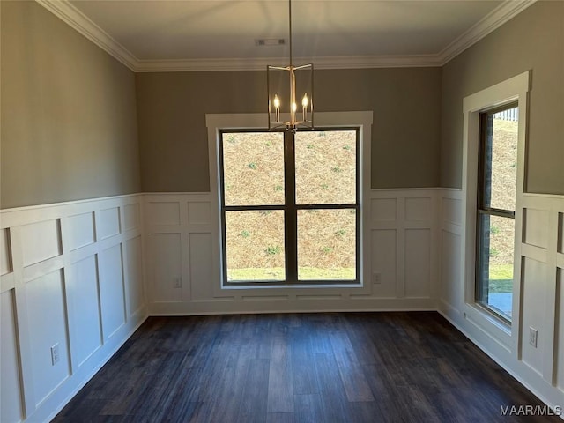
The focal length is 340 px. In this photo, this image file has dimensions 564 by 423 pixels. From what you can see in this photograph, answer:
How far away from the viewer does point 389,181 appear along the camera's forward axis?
12.1 ft

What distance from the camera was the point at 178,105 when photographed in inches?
142

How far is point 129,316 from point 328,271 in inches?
84.3

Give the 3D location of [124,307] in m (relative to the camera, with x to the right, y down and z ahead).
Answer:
(-1.51, 0.92, 3.23)

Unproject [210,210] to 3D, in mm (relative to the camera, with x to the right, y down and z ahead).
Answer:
(-786, -14, 3699)

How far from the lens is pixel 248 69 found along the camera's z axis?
356 cm

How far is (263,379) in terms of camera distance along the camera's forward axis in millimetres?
2549

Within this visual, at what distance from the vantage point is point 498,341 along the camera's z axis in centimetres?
272

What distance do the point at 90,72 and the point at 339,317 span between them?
3.27m

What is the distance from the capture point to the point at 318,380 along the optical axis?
8.27 ft

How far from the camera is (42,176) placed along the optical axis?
6.96 ft

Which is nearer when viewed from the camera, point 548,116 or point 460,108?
point 548,116

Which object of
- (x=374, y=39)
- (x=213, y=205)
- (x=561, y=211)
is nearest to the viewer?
(x=561, y=211)

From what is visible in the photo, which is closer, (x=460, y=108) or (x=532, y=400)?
(x=532, y=400)

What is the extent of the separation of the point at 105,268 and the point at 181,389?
121 centimetres

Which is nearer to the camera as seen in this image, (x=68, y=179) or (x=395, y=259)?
(x=68, y=179)

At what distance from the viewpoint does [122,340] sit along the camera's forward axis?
3.16m

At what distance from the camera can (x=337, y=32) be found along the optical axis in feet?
9.51

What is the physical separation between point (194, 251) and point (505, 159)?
309 cm

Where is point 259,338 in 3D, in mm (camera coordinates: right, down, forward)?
(-213, 1205, 3197)

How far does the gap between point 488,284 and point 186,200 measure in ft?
10.1

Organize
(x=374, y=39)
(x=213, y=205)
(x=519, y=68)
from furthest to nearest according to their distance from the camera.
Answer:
1. (x=213, y=205)
2. (x=374, y=39)
3. (x=519, y=68)

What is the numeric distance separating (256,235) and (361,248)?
1.19 metres
